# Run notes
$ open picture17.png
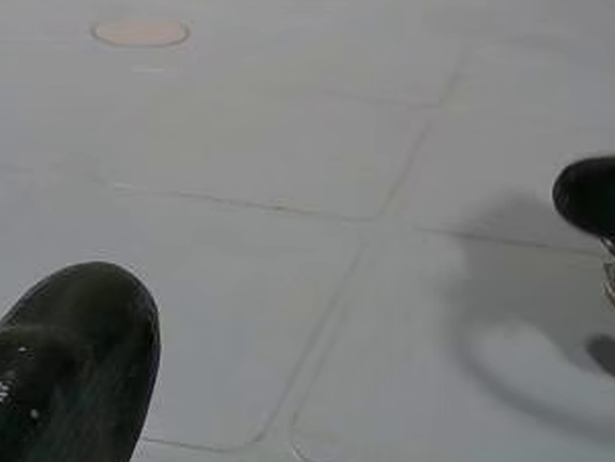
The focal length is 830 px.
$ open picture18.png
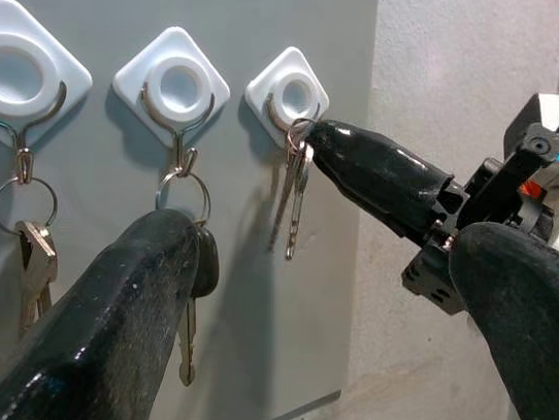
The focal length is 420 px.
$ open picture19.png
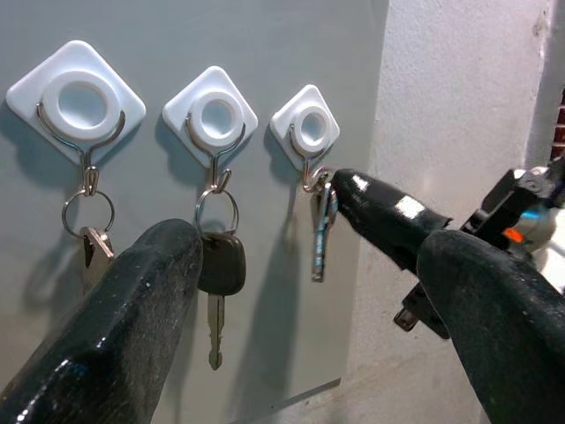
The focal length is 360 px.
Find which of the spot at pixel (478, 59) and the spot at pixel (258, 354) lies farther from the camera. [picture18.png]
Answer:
The spot at pixel (478, 59)
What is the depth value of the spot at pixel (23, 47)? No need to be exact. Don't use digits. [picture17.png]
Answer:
Thirty-nine centimetres
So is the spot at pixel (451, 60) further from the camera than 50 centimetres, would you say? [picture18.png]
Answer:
No
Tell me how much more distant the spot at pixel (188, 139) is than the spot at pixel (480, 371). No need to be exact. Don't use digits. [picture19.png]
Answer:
Ten centimetres
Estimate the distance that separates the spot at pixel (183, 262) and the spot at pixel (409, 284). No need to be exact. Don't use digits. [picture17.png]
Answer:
Seven centimetres
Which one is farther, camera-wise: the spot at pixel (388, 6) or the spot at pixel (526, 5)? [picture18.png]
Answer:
The spot at pixel (526, 5)
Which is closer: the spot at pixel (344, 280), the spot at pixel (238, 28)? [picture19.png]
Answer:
The spot at pixel (238, 28)
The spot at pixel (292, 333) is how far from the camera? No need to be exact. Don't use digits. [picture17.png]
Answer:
Twenty-one centimetres
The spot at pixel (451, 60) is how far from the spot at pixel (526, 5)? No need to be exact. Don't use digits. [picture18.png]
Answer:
Eleven centimetres
